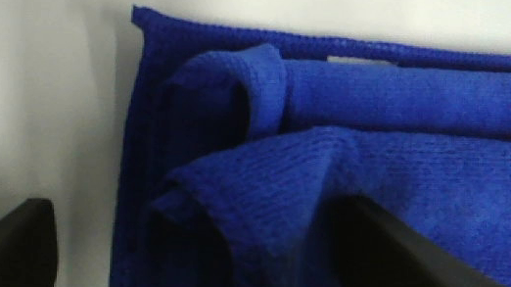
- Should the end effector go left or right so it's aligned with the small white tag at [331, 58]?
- right
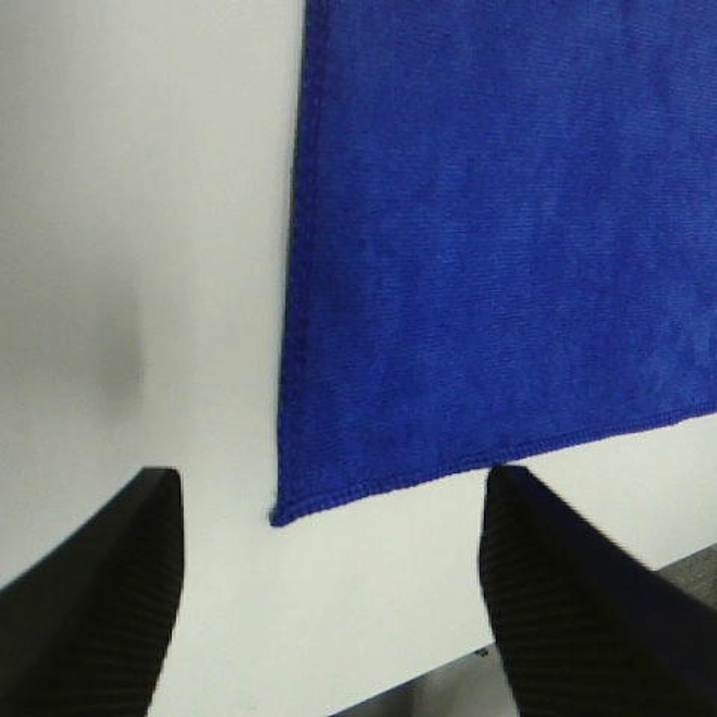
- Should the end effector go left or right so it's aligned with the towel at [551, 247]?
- right
